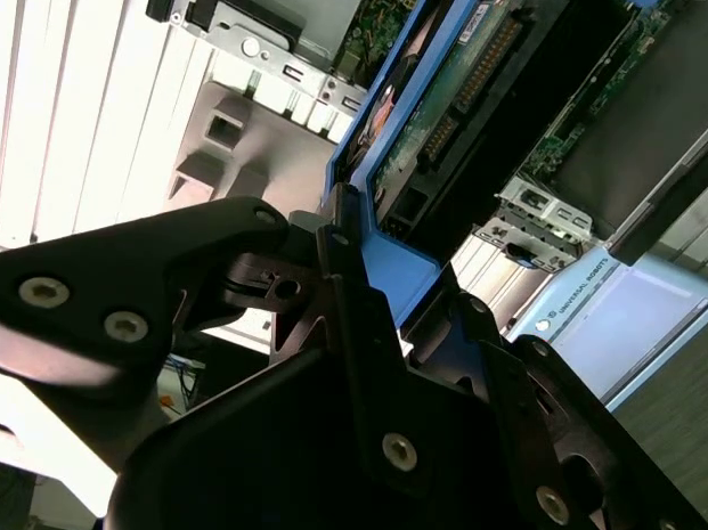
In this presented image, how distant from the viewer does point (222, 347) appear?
57.75 inches

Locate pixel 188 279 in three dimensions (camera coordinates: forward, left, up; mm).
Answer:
(90, 33, -3)

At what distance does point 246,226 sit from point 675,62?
16.34 inches

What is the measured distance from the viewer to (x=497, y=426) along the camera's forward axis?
0.081m

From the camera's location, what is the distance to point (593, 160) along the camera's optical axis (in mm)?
408

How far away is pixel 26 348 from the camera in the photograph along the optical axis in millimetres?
61

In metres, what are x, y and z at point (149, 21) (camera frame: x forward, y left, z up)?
(0.389, 0.178, 0.213)

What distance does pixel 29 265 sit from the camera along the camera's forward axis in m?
0.069

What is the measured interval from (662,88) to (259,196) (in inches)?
13.99

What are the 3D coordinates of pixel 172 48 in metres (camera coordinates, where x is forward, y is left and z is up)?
(0.402, 0.163, 0.195)

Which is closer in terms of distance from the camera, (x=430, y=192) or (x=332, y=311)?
(x=332, y=311)

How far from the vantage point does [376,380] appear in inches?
3.04

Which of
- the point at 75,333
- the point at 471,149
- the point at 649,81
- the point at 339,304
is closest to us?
the point at 75,333

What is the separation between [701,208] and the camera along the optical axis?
50.1cm

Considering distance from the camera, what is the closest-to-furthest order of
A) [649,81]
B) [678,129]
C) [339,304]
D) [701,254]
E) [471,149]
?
[339,304] → [471,149] → [678,129] → [649,81] → [701,254]

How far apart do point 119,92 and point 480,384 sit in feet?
1.477

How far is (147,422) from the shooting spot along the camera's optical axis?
0.068 meters

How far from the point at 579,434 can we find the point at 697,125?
299 millimetres

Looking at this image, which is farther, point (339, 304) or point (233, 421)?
point (339, 304)

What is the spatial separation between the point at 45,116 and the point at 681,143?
541 mm

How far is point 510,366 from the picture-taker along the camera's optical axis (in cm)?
9.9

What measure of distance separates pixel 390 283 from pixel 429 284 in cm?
1.2

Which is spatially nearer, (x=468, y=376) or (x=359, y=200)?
(x=468, y=376)
